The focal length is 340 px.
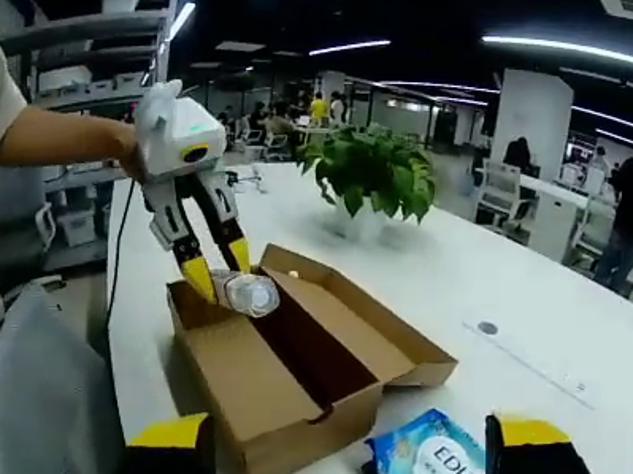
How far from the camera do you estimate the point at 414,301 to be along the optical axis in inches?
24.36

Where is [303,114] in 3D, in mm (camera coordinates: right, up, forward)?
(-287, 2448, 6377)

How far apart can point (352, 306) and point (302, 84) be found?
664.5cm

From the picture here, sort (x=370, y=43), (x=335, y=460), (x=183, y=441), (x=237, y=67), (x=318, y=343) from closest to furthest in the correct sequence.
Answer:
(x=183, y=441)
(x=335, y=460)
(x=318, y=343)
(x=370, y=43)
(x=237, y=67)

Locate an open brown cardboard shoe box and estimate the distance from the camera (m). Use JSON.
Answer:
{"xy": [278, 359], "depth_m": 0.447}

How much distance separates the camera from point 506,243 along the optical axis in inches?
39.24

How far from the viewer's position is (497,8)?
274.4cm

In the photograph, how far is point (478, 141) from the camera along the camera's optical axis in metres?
5.417

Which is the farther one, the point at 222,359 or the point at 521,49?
the point at 521,49

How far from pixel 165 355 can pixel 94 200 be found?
101.97 inches

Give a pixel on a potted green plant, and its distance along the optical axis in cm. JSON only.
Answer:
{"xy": [372, 167], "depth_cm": 78.4}

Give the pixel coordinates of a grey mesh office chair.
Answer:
(30, 422)

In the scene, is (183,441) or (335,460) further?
(335,460)

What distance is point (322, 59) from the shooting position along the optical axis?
20.360ft

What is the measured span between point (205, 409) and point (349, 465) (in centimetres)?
18.4

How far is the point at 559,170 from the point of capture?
4383 millimetres

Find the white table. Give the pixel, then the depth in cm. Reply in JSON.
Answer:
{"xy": [554, 325], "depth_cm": 54.7}

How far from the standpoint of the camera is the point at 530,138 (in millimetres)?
4526

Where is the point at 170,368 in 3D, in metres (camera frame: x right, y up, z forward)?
(-0.207, -0.176, 0.407)

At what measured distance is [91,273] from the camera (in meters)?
2.095

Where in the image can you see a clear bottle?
(248, 294)

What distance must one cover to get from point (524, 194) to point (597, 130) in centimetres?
321.7
